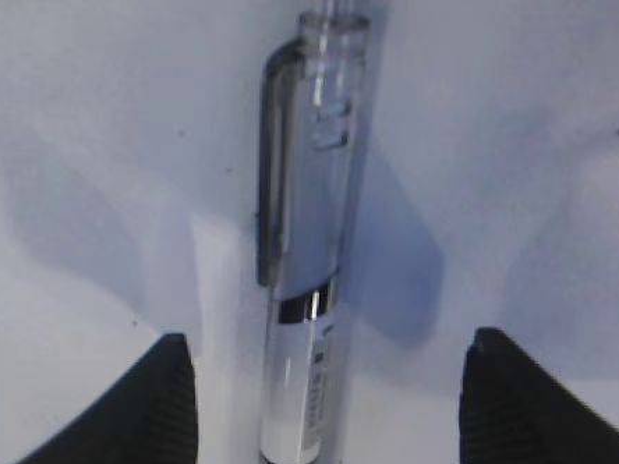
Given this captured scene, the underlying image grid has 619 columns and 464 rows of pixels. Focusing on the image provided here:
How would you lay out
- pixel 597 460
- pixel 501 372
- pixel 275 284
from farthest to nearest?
pixel 275 284 > pixel 501 372 > pixel 597 460

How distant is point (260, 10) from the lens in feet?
0.35

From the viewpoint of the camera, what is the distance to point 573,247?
4.75 inches

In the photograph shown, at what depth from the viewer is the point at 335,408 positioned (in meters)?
0.14

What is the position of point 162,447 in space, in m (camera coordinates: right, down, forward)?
(-0.021, 0.031, 0.100)

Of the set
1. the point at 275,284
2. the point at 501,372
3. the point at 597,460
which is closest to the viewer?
the point at 597,460

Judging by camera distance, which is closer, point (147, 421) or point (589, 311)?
point (147, 421)

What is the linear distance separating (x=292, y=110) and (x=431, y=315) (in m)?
0.05

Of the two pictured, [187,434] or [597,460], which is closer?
[597,460]

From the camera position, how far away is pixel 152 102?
115mm

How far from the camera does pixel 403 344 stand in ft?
0.43

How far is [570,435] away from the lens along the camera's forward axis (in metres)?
0.08

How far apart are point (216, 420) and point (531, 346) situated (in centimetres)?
6.5

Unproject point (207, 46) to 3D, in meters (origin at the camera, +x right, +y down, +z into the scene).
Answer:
(-0.017, -0.030, 0.110)

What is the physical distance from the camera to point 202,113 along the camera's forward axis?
0.379 ft

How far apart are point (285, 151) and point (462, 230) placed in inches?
1.39

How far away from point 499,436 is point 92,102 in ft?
0.27

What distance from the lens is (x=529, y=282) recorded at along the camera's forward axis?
0.12 metres

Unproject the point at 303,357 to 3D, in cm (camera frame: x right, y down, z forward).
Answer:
(-0.1, 2.3, 12.5)

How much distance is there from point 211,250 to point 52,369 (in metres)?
0.04

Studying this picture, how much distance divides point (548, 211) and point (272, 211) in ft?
0.16

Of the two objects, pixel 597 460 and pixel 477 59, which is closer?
pixel 597 460

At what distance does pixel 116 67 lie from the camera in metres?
0.11
